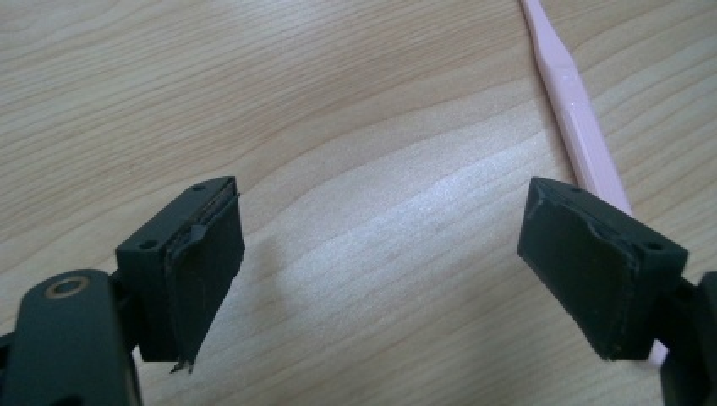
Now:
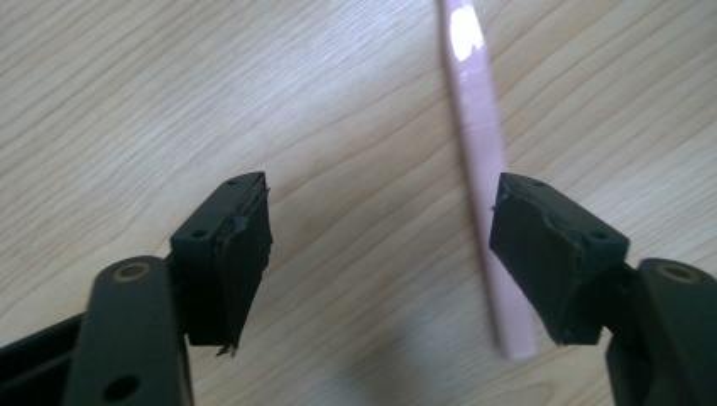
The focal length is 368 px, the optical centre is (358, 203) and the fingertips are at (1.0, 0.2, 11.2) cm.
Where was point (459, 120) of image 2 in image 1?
[556, 113]
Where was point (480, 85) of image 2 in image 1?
[574, 87]
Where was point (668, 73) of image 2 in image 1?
out of view
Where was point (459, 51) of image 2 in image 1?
[550, 62]
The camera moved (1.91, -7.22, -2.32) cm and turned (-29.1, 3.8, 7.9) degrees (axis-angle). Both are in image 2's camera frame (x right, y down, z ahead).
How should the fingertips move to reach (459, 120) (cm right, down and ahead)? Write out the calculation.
Match in image 1: (556, 113)
Lens distortion: small
Without the rotation = (556, 113) rotated by (29.1, -3.8, -7.9) degrees = (553, -166)
Parallax in y = -166 - 120 = -286 px
Pixels from centre = -166 - 203 = -369 px
Depth = (focal length · move down - pixels from centre · move ahead) / parallax = (368 · (-7.22) - (-369) · (-2.32)) / (-286) = (-2656.96 - 856.08) / (-286) = -3513.04 / (-286) = 12.3 cm
Right of the camera = (x - centre x) · depth / focal length = (459 - 358) · 12.3 / 368 = 3.4 cm
Down from the camera = (y - centre y) · depth / focal length = (120 - 203) · 12.3 / 368 = -2.8 cm
From the fingertips = (right, down, depth) - fingertips = (3.4, -2.8, 12.3) - (1.0, 0.2, 11.2) = (2.4, -3.0, 1.1) cm
Between the fingers? no
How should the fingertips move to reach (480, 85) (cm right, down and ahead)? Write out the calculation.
Match in image 1: (574, 87)
Lens distortion: small
Without the rotation = (574, 87) rotated by (29.1, -3.8, -7.9) degrees = (582, -217)
Parallax in y = -217 - 85 = -302 px
Pixels from centre = -217 - 203 = -420 px
Depth = (focal length · move down - pixels from centre · move ahead) / parallax = (368 · (-7.22) - (-420) · (-2.32)) / (-302) = (-2656.96 - 974.4) / (-302) = -3631.36 / (-302) = 12.0 cm
Right of the camera = (x - centre x) · depth / focal length = (480 - 358) · 12.0 / 368 = 4.0 cm
Down from the camera = (y - centre y) · depth / focal length = (85 - 203) · 12.0 / 368 = -3.8 cm
From the fingertips = (right, down, depth) - fingertips = (4.0, -3.8, 12.0) - (1.0, 0.2, 11.2) = (3.0, -4.0, 0.8) cm
Between the fingers? no
